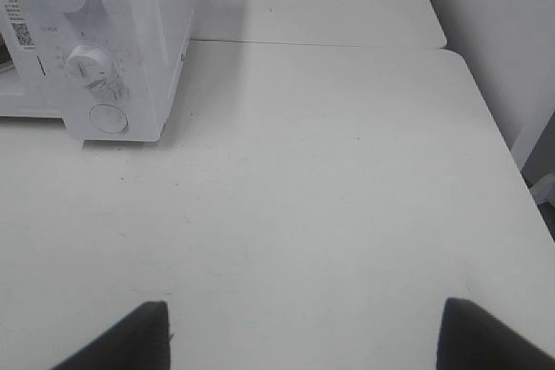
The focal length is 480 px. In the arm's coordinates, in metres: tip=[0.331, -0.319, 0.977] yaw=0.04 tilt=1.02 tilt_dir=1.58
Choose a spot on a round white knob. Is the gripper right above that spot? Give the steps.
Round white knob: at (90, 66)
Going straight down, the gripper lands: below the picture
Offset right in the picture ≈ -0.176 m
Offset up in the picture ≈ 0.315 m
Picture right, in the arm's axes = (cos(yaw), sin(yaw)) = (cos(0.04), sin(0.04)) = (0.999, 0.040)
Picture up, in the arm's axes = (-sin(yaw), cos(yaw)) = (-0.040, 0.999)
Move = offset right × picture right + offset up × picture up = -0.176 × (0.999, 0.040) + 0.315 × (-0.040, 0.999) = (-0.188, 0.308) m
Goal = tip + move = (0.331, -0.319) + (-0.188, 0.308) = (0.143, -0.011) m
Length of the move = √((-0.188)² + 0.308²) = 0.361 m
Lined up (within 0.02 m)? 0.361 ≥ 0.02, so no
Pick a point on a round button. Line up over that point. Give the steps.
Round button: at (107, 118)
Going straight down, the gripper lands: below the picture
Offset right in the picture ≈ -0.181 m
Offset up in the picture ≈ 0.327 m
Picture right, in the arm's axes = (cos(yaw), sin(yaw)) = (cos(0.04), sin(0.04)) = (0.999, 0.040)
Picture up, in the arm's axes = (-sin(yaw), cos(yaw)) = (-0.040, 0.999)
Move = offset right × picture right + offset up × picture up = -0.181 × (0.999, 0.040) + 0.327 × (-0.040, 0.999) = (-0.194, 0.319) m
Goal = tip + move = (0.331, -0.319) + (-0.194, 0.319) = (0.137, 0.000) m
Length of the move = √((-0.194)² + 0.319²) = 0.373 m
Already lined up (within 0.02 m)? 0.373 ≥ 0.02, so no
